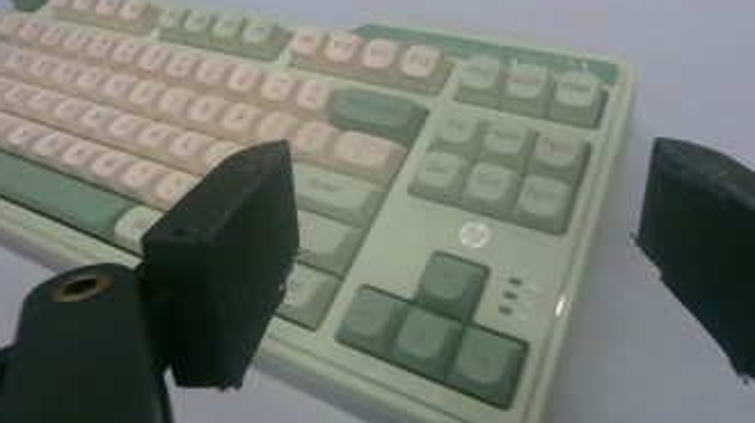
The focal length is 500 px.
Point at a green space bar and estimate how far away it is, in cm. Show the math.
Position in the image: (76, 202)
Endpoints: (28, 206), (44, 168)
Size in the image = √((44 − 28)² + (206 − 168)²) = 41 px
True size ≈ 1.7 cm
Depth = focal length × true size / size in the image = 500 × 1.7 / 41 = 20.7 cm
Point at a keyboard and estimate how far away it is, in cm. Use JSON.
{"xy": [454, 133], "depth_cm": 18.4}
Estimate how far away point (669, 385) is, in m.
0.158
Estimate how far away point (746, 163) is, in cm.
20.2
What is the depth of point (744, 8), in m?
0.256
